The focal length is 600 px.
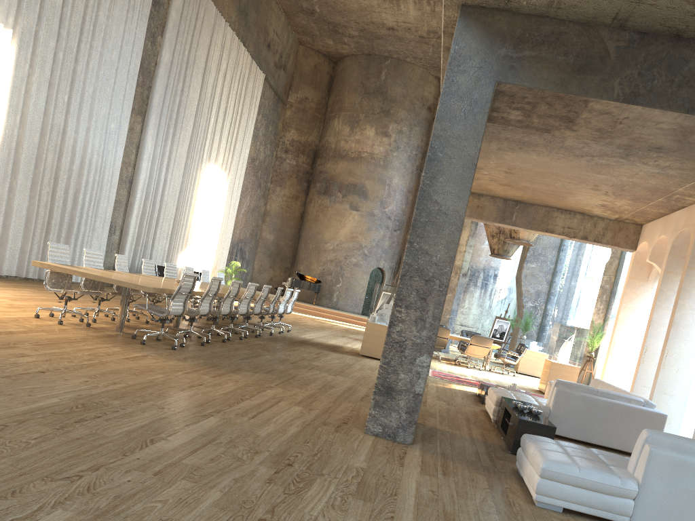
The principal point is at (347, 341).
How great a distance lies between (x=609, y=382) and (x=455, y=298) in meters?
6.99

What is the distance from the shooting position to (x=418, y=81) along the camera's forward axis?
26.3 m

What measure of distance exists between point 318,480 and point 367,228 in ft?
77.1

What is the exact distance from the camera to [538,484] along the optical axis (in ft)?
14.1

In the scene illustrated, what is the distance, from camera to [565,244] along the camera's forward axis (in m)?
26.8

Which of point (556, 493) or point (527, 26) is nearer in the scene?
point (556, 493)

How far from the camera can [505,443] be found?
21.1 ft

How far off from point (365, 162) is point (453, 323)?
1067cm

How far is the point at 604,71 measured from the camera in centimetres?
500

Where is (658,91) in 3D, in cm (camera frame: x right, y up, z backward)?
(258, 207, -495)

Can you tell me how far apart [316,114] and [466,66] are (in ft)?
79.3

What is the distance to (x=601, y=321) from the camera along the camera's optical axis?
1644cm

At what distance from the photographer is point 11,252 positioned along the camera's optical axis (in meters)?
11.8

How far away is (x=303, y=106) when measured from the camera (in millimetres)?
27205

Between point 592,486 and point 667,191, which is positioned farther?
point 667,191

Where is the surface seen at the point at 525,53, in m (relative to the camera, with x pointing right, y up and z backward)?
(1.52, 2.45, -5.08)

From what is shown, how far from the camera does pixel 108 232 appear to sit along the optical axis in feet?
50.2

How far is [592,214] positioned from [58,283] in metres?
10.0

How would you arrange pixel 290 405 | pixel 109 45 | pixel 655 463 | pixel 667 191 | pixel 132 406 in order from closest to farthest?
pixel 655 463 < pixel 132 406 < pixel 290 405 < pixel 667 191 < pixel 109 45

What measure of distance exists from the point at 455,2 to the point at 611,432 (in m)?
5.18

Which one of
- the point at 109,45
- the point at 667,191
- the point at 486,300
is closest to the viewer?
the point at 667,191

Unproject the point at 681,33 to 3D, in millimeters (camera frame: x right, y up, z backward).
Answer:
(2711, 2500, -4847)

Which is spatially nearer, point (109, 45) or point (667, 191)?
point (667, 191)
